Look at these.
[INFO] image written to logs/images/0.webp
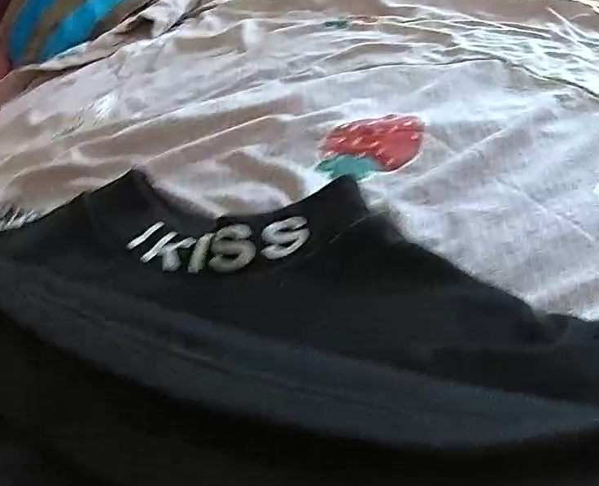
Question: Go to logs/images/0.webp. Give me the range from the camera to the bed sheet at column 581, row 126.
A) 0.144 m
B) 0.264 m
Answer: B

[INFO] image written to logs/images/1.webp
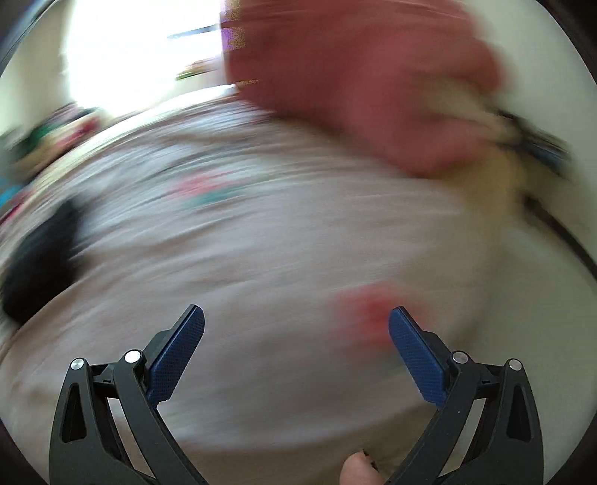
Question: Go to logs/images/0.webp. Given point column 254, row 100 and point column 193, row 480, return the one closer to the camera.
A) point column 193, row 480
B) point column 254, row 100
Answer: A

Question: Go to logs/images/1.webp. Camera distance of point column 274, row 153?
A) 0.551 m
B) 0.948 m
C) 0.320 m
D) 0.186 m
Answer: C

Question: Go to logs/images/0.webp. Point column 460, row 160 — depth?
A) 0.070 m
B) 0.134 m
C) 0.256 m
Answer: C

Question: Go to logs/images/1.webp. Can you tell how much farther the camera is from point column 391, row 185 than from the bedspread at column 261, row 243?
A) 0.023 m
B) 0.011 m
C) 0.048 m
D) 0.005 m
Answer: C

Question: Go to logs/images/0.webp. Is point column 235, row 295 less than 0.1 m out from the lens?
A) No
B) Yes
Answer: A

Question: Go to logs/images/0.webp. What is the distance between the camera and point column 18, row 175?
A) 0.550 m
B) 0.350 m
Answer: B

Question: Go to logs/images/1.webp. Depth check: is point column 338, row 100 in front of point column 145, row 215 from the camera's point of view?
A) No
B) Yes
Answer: A

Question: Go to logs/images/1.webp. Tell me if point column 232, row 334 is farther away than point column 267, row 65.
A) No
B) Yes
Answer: A

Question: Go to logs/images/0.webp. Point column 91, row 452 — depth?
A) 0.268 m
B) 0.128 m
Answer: B

